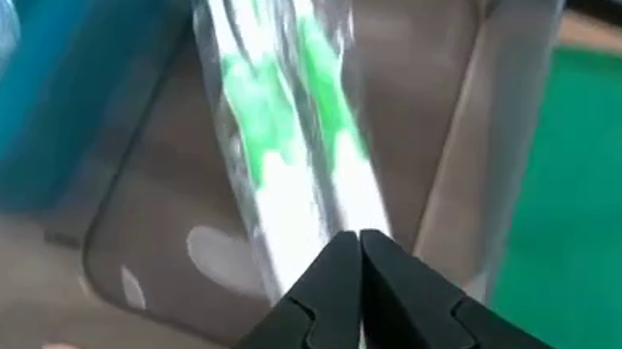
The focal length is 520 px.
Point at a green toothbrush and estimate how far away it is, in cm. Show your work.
Pixel: (257, 94)
Edge pixels: (230, 105), (290, 90)
Size in the image = √((290 - 230)² + (105 - 90)²) = 62 px
True size ≈ 1.9 cm
Depth = focal length · true size / size in the image = 520 · 1.9 / 62 = 15.9 cm
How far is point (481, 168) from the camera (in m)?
0.200
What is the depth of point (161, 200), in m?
0.199
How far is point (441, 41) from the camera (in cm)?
21.5
